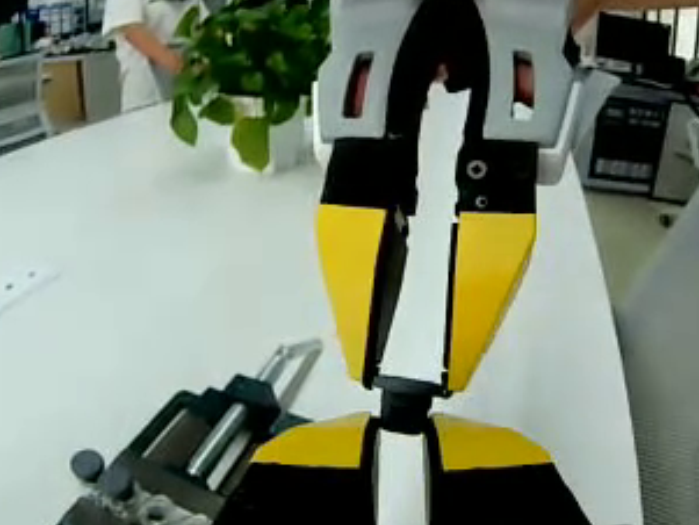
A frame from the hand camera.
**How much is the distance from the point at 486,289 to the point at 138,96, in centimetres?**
The 3D distance between the point at 486,289 and the point at 138,96 comes to 171.5 cm.

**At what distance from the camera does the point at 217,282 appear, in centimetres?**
The point at 217,282 has a depth from the camera of 49.5 cm.

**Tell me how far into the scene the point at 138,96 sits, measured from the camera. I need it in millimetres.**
Seen from the camera, the point at 138,96 lies at a depth of 1535 mm.

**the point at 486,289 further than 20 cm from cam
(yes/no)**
no

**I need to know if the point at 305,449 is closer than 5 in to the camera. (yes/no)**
yes

